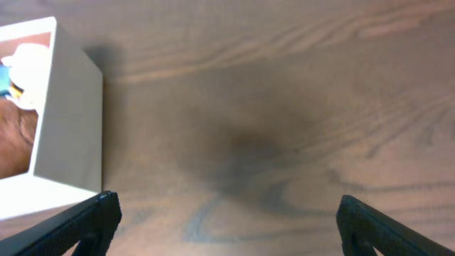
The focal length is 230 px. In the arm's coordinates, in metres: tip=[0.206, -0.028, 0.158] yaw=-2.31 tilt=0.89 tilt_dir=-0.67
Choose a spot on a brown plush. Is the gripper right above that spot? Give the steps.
Brown plush: at (18, 119)
Going straight down, the gripper lands at: (238, 230)
Gap right in the image ≈ -0.225 m
Gap up in the image ≈ 0.100 m
Image right, in the arm's axes = (cos(yaw), sin(yaw)) = (cos(-2.31), sin(-2.31)) = (-0.674, -0.739)
Image up, in the arm's axes = (-sin(yaw), cos(yaw)) = (0.739, -0.674)
Move = gap right × image right + gap up × image up = -0.225 × (-0.674, -0.739) + 0.100 × (0.739, -0.674) = (0.226, 0.099) m
Goal = tip + move = (0.206, -0.028) + (0.226, 0.099) = (0.432, 0.071) m
Distance to move = √(0.226² + 0.099²) = 0.247 m
Lined up (within 0.02 m)? 0.247 ≥ 0.02, so no
